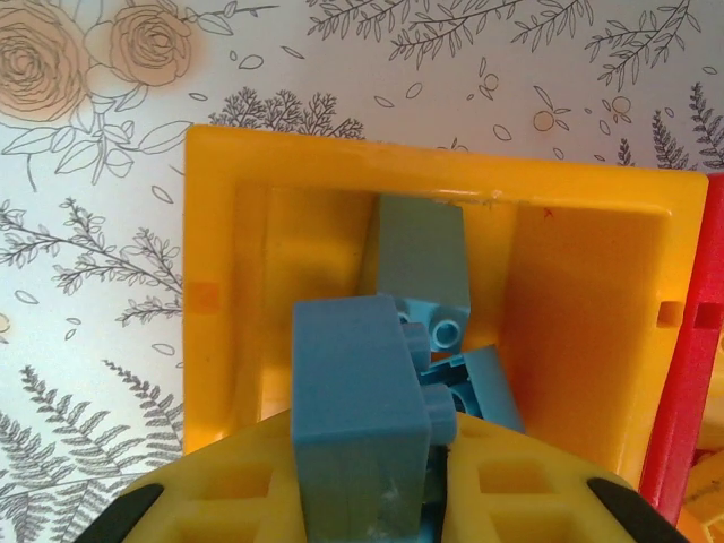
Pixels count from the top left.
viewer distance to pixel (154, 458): 18.0 centimeters
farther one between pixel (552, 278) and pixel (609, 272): pixel (552, 278)
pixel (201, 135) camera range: 8.6 centimeters
